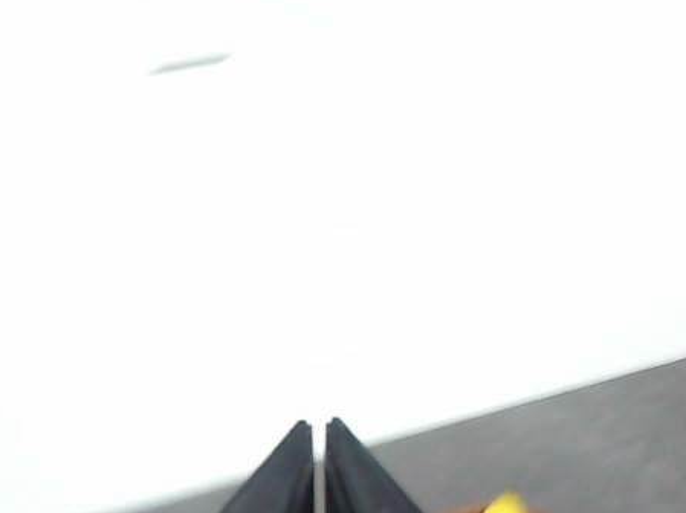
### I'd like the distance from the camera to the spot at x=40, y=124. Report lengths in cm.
65.8 cm

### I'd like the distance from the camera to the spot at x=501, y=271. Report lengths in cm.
81.0 cm

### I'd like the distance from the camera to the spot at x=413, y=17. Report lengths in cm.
73.0 cm

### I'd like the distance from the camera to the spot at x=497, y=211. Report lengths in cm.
79.5 cm

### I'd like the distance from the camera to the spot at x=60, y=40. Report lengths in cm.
64.9 cm

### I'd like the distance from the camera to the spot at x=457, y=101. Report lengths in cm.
75.9 cm

